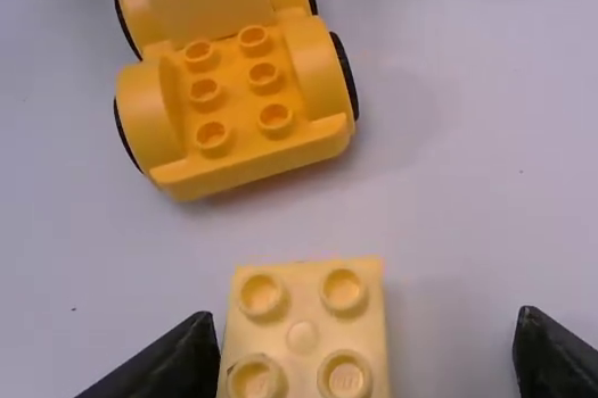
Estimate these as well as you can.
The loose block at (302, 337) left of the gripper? Yes.
